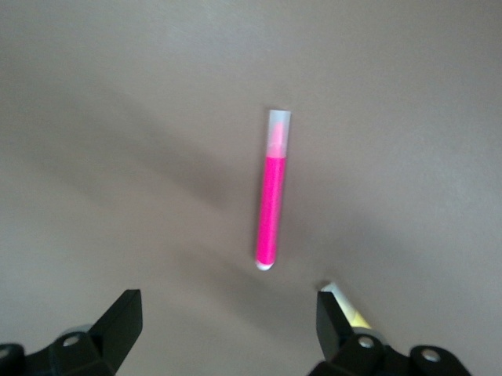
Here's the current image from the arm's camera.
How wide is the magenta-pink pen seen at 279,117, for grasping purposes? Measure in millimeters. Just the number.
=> 15
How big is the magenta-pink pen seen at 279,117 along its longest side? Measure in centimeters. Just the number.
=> 13.2
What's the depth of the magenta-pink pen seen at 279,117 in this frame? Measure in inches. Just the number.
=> 8.9
